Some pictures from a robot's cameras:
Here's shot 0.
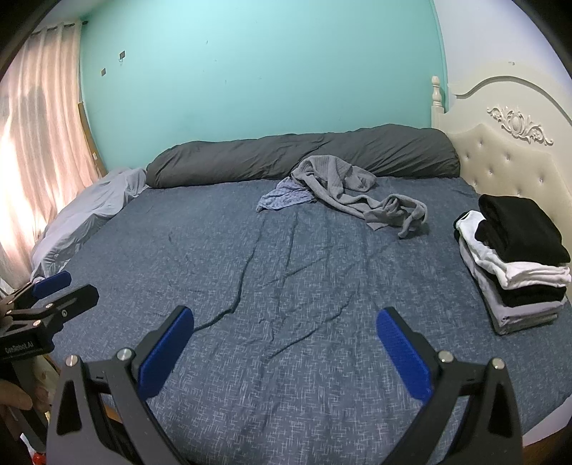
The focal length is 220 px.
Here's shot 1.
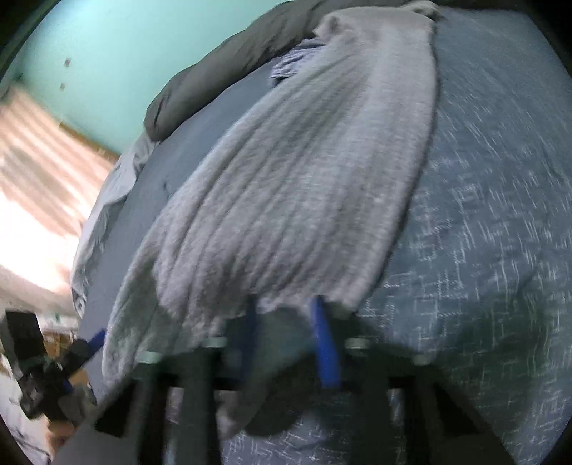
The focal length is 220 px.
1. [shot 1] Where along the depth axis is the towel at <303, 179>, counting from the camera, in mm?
I'd say 112 mm.
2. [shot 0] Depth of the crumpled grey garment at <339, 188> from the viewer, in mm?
I'd say 797 mm.
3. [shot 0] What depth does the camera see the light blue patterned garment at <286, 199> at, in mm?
The camera is 872 mm from the light blue patterned garment at <286, 199>.
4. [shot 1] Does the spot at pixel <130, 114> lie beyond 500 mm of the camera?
yes
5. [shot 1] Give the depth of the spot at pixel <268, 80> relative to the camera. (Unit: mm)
I'd estimate 459 mm.
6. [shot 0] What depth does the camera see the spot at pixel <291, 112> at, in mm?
It's roughly 1109 mm from the lens.
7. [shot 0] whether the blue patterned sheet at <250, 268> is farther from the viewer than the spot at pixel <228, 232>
no
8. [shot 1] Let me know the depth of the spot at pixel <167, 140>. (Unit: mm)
That's 863 mm.
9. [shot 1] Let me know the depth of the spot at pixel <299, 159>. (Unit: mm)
I'd estimate 115 mm.
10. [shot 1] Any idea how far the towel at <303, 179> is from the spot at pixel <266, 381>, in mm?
Close to 105 mm.
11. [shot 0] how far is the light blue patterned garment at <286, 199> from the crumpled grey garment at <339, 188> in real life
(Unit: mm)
Approximately 216 mm.
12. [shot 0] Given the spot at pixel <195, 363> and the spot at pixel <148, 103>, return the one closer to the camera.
The spot at pixel <195, 363>, it seems.
